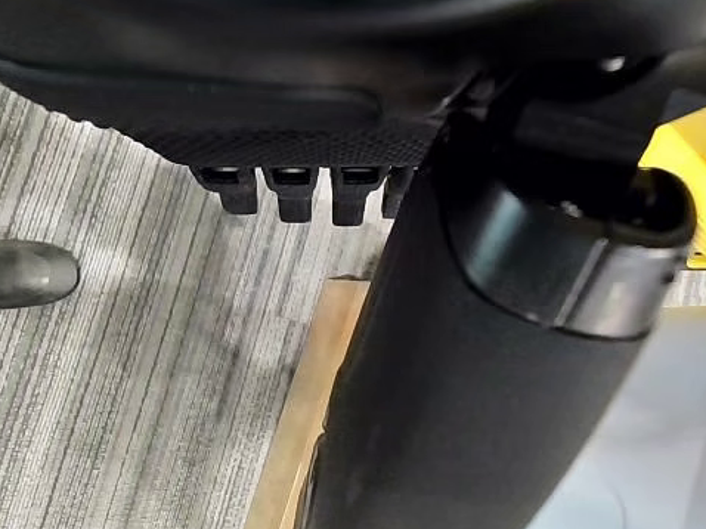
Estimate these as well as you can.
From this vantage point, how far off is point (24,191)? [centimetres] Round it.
45 centimeters
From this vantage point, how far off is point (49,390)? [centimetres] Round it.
47 centimeters
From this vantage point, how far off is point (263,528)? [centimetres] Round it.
58 centimeters
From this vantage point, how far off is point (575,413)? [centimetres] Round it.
7 centimeters
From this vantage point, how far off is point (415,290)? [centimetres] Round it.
7 centimeters
